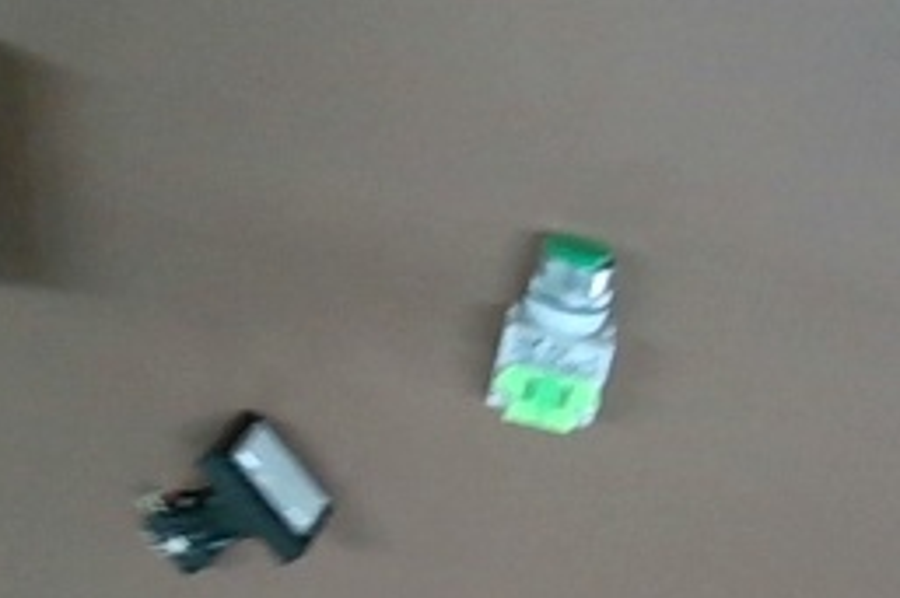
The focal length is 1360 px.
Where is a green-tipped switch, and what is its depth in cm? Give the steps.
Pixel: (558, 333)
Endpoints: (536, 429), (583, 239)
Apparent size = √((583 - 536)² + (429 - 239)²) = 196 px
True size ≈ 6.9 cm
Depth = focal length × true size / apparent size = 1360 × 6.9 / 196 = 47.9 cm
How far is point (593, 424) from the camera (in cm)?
50.8
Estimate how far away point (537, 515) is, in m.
0.52
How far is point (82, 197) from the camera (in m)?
0.47
